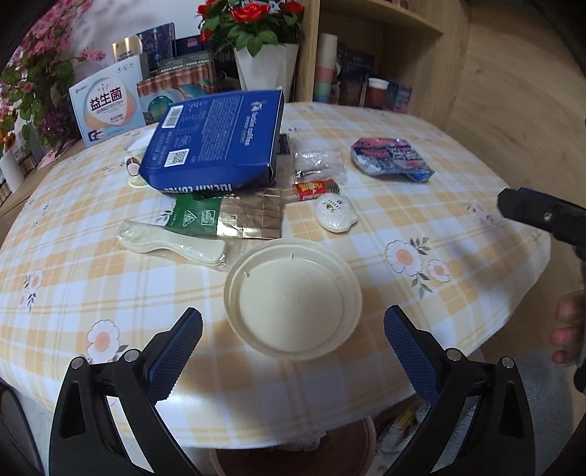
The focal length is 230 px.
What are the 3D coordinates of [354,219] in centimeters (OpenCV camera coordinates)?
(5.7, -2.2, 19.8)

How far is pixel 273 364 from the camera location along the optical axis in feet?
0.416

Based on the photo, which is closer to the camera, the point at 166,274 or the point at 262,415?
the point at 262,415

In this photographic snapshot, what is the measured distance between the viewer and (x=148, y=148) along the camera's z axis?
0.204m

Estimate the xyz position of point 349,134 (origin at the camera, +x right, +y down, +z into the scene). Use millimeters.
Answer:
(106, -200, 369)

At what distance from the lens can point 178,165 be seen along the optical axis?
19.9 centimetres

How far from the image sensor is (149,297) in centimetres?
14.9

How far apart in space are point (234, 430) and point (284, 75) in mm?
652

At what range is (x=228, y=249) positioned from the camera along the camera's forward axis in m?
0.184

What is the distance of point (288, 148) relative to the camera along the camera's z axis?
252 mm

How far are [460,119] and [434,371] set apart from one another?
852mm

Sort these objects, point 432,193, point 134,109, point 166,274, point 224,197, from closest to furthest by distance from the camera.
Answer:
point 166,274
point 224,197
point 432,193
point 134,109

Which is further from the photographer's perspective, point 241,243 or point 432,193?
point 432,193

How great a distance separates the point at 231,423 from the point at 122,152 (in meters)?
0.469

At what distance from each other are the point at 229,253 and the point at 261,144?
0.339 feet

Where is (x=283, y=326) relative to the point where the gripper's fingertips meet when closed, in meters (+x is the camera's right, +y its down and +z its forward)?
(-0.005, 0.021, 0.013)

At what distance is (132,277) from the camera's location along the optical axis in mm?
158

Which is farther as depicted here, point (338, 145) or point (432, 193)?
point (338, 145)

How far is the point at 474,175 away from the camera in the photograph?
336 mm

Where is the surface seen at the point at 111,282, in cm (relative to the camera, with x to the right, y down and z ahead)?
(-16.2, 3.5, 15.2)

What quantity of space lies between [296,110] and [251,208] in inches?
14.86

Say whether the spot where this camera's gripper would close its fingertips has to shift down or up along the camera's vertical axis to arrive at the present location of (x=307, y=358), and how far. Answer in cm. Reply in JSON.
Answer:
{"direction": "down", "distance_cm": 3.9}

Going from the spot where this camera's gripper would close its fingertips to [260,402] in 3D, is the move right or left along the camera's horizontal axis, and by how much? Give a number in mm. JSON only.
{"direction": "left", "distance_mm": 18}

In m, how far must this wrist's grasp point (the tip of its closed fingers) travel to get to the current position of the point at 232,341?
0.049

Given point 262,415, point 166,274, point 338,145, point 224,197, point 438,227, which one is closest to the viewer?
point 262,415

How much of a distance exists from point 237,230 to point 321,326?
0.103 meters

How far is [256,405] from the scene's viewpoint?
0.361 ft
